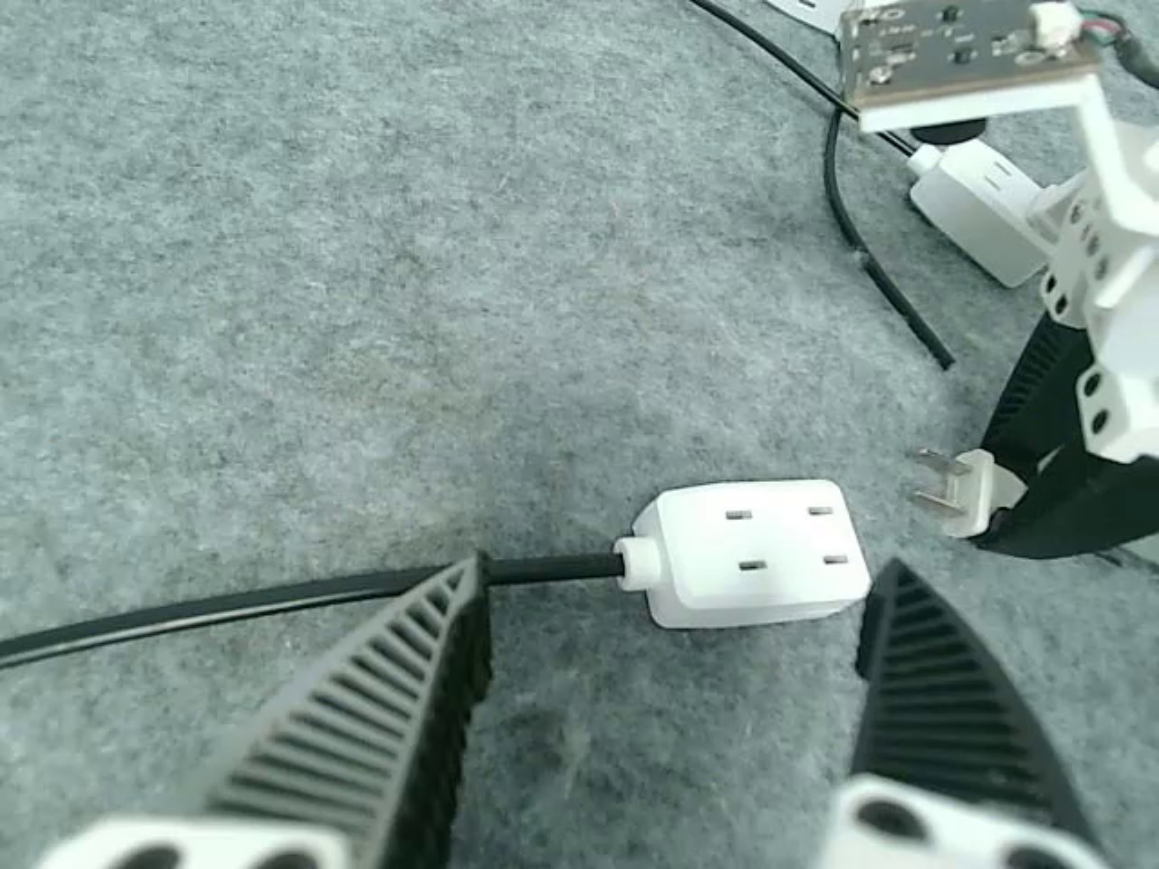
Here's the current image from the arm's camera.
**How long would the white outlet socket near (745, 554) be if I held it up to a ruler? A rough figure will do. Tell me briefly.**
Somewhere around 6 cm.

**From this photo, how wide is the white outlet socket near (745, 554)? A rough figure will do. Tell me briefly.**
Roughly 3 cm.

